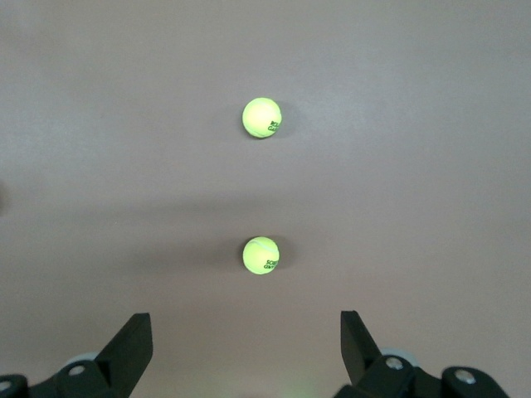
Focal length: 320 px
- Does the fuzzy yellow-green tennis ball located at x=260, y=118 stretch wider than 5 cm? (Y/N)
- Y
